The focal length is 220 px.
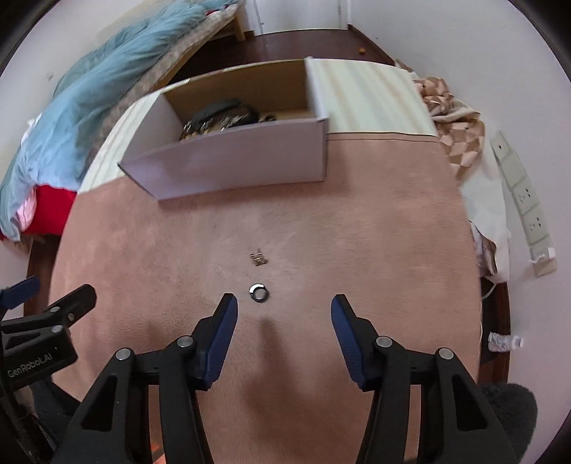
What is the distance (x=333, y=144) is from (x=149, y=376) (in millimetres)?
234

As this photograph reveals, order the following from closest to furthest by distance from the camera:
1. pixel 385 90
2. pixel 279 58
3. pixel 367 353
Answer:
pixel 367 353, pixel 385 90, pixel 279 58

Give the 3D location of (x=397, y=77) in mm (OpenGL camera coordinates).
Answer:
(191, 278, -253)

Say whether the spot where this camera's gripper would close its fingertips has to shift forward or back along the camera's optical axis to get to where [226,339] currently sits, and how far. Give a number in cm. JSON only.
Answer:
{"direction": "back", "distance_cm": 3.5}

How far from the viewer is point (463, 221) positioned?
0.524 ft

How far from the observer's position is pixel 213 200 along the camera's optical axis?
0.20 m

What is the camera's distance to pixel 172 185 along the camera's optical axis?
0.618 ft

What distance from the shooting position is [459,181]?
18.29 inches

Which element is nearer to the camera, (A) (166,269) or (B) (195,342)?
(B) (195,342)

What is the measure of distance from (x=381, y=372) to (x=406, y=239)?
130 mm

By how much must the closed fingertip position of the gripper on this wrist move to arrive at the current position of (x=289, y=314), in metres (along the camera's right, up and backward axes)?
(0.003, -0.016, -0.027)

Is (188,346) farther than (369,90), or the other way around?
(369,90)

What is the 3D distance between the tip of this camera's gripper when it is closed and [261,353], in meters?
0.05

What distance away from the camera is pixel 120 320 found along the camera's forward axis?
0.558ft

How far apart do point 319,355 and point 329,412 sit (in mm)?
49

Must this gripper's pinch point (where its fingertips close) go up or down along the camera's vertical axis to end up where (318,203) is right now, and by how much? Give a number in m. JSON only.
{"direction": "up", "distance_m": 0.070}

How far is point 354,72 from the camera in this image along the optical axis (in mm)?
262

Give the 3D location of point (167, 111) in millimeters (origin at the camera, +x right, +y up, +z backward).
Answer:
(-141, 159, -206)

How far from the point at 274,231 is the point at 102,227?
0.777 feet

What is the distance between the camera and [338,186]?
0.19 m

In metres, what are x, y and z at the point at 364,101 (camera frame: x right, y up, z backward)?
(0.105, 0.183, -0.230)

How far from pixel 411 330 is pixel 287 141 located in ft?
0.55

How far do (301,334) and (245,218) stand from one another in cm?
10.7

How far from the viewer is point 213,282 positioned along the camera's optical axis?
17.2cm

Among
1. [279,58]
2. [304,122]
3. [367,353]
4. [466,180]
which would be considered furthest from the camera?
[279,58]

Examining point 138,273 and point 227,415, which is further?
point 138,273

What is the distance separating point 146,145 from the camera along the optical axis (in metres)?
0.18
